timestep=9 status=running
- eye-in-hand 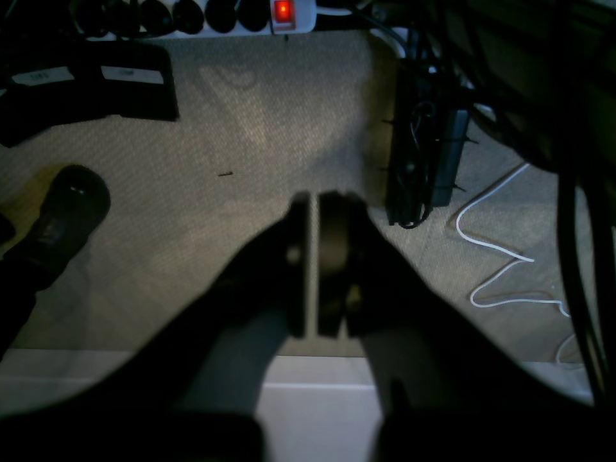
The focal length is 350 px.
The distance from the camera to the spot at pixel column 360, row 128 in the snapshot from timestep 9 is 0.620 metres.
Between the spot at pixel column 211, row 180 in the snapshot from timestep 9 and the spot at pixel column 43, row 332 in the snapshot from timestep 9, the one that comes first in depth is the spot at pixel column 211, row 180 in the snapshot from timestep 9.
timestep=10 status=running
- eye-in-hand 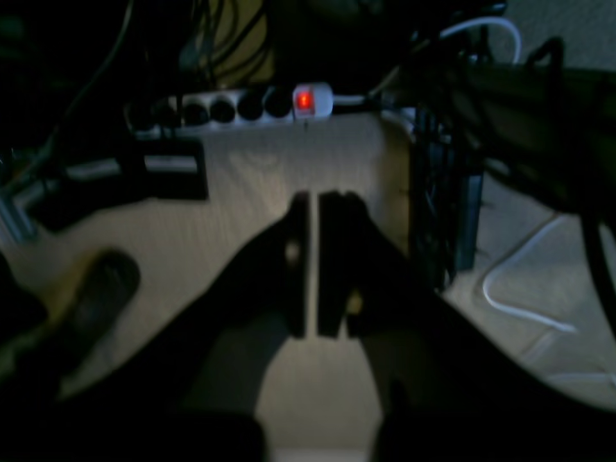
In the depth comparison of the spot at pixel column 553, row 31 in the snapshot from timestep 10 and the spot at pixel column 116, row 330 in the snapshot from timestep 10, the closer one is the spot at pixel column 553, row 31 in the snapshot from timestep 10.
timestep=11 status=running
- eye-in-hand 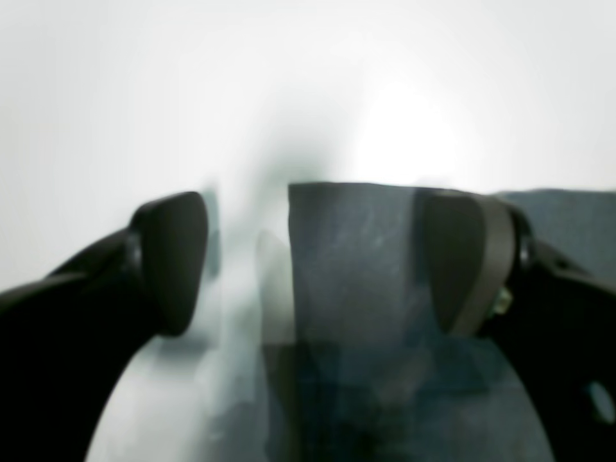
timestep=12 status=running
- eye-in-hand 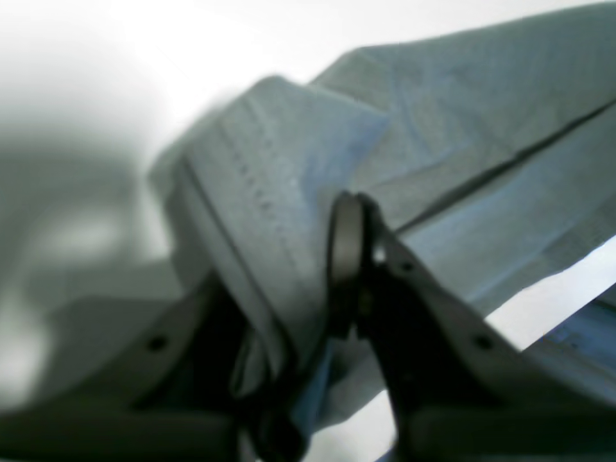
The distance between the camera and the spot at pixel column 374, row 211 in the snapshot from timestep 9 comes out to 0.740 metres.
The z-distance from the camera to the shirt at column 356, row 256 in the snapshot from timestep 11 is 0.143 metres.
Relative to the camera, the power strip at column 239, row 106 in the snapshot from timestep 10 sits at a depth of 0.492 metres.
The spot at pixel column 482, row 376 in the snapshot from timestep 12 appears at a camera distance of 0.056 metres.
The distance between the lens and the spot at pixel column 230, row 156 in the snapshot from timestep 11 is 0.148 metres.
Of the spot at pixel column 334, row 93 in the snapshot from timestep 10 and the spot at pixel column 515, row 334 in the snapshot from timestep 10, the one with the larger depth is the spot at pixel column 515, row 334 in the snapshot from timestep 10.
